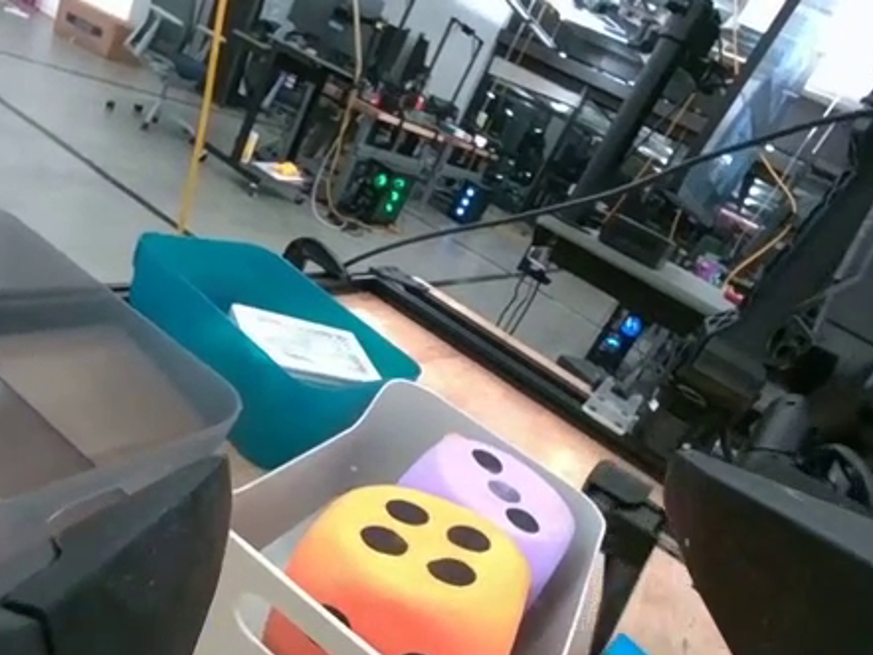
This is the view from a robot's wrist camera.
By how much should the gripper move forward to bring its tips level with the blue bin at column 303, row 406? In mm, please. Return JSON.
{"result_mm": 234}
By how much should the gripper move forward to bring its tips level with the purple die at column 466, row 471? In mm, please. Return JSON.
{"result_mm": 174}
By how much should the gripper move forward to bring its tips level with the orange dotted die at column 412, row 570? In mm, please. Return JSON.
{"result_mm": 83}
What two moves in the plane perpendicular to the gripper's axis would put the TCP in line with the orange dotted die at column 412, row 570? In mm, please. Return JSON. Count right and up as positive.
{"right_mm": -1, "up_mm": -85}
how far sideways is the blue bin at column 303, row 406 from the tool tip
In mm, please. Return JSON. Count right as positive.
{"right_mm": -57}
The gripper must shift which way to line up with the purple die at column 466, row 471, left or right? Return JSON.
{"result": "right"}
